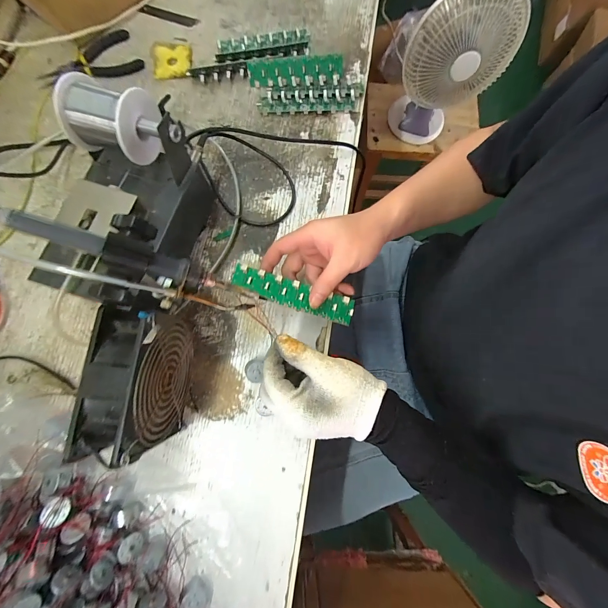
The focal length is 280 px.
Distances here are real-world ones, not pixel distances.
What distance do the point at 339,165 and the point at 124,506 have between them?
1.557 ft

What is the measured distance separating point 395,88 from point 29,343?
3.244 ft

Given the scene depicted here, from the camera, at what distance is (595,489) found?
20.6 centimetres

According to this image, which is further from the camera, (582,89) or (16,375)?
(16,375)

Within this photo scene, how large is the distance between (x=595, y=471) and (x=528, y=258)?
0.18 metres

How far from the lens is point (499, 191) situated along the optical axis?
0.35 metres

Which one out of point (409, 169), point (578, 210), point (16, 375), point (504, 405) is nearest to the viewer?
point (578, 210)

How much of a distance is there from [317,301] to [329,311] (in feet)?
0.08

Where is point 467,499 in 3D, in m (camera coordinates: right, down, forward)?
(0.154, 0.185, 0.268)

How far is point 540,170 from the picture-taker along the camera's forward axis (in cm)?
26.6

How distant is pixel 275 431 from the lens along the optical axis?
0.32m

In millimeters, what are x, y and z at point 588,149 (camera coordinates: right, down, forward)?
(223, -121, 223)

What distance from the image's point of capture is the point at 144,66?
42.9cm

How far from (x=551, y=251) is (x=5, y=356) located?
1.911 ft

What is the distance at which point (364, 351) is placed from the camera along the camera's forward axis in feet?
1.69

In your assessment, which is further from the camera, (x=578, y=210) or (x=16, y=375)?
(x=16, y=375)

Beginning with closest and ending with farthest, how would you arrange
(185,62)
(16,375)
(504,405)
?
(504,405)
(16,375)
(185,62)

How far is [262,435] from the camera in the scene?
32.0 centimetres

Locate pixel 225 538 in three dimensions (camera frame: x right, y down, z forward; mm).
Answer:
(-83, 246, 298)

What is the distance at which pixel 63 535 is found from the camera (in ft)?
0.87

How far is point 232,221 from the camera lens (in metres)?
0.38

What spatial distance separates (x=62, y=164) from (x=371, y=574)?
853 mm
